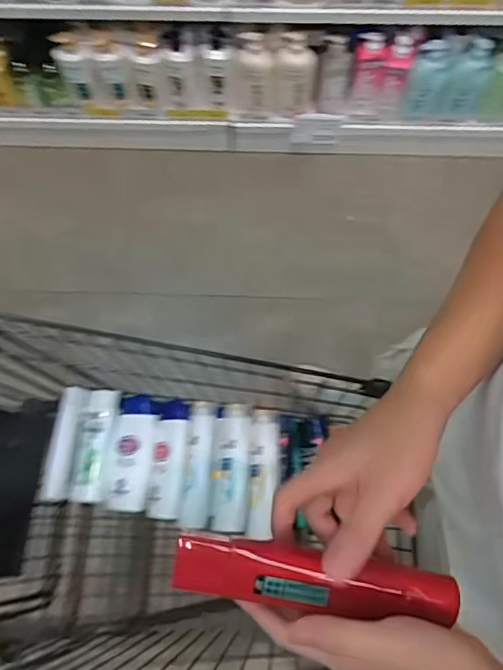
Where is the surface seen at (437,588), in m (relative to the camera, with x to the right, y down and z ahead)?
(0.129, 0.176, 0.381)

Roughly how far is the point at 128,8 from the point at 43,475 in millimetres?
1117

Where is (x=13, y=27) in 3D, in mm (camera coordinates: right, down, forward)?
(-632, -814, 1333)

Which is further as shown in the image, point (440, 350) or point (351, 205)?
point (351, 205)

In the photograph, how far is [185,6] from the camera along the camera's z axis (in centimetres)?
125.1

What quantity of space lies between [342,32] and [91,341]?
112.2 cm

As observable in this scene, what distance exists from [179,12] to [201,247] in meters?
0.645

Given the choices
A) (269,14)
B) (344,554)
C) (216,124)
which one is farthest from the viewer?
(216,124)

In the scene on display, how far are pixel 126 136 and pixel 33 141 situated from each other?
0.313 meters

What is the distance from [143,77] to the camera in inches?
55.73

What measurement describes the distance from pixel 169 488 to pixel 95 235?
0.991 m

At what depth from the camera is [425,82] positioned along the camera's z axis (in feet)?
4.611

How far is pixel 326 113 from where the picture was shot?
1.521m

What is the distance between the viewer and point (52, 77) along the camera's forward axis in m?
1.448

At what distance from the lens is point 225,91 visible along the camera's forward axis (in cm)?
146.0

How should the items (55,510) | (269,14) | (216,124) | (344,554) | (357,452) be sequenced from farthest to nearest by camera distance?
(216,124) → (269,14) → (55,510) → (357,452) → (344,554)

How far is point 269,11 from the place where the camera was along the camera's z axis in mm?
1256

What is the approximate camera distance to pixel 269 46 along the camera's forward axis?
1344 millimetres

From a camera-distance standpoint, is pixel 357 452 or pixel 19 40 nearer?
pixel 357 452

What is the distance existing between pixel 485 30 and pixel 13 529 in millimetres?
1516

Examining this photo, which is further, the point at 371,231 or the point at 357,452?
the point at 371,231

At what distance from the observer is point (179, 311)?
1497 millimetres

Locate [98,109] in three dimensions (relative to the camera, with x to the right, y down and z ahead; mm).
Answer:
(-460, -676, 1531)
